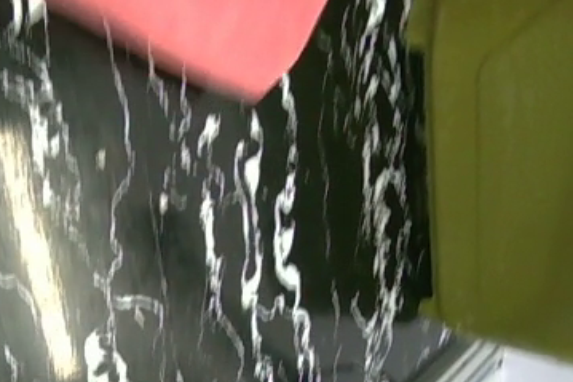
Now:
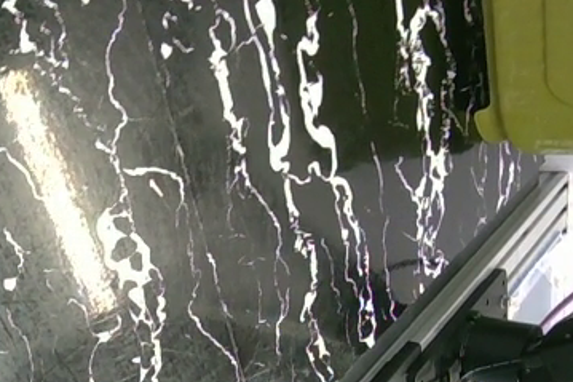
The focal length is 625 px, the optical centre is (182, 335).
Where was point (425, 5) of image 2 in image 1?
[388, 173]
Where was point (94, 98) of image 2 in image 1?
[97, 237]
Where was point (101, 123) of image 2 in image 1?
[99, 258]
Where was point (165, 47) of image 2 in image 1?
[163, 197]
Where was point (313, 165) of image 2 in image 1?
[279, 298]
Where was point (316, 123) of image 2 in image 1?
[285, 264]
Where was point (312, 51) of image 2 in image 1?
[288, 203]
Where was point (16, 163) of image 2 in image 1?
[23, 288]
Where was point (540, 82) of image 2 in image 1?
[481, 244]
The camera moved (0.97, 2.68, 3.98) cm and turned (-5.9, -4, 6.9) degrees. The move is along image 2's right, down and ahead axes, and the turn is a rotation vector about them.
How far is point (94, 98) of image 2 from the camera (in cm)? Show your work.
Match in image 1: (97, 237)
Lens distortion: small
Without the rotation = (97, 237) rotated by (5.9, 4, -6.9) degrees = (125, 179)
Disparity in y = 179 - 98 = 81 px
Pixels from centre = 179 - 335 = -156 px
Depth = (focal length * move down - pixels from centre * move ahead) / disparity = (625 * 2.68 - (-156) * 3.98) / 81 = (1675 - (-620.88)) / 81 = 2295.88 / 81 = 28.3 cm
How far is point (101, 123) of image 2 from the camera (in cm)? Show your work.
Match in image 1: (99, 258)
Lens distortion: small
Without the rotation = (99, 258) rotated by (5.9, 4, -6.9) degrees = (129, 201)
Disparity in y = 201 - 123 = 78 px
Pixels from centre = 201 - 335 = -134 px
Depth = (focal length * move down - pixels from centre * move ahead) / disparity = (625 * 2.68 - (-134) * 3.98) / 78 = (1675 - (-533.32)) / 78 = 2208.32 / 78 = 28.3 cm
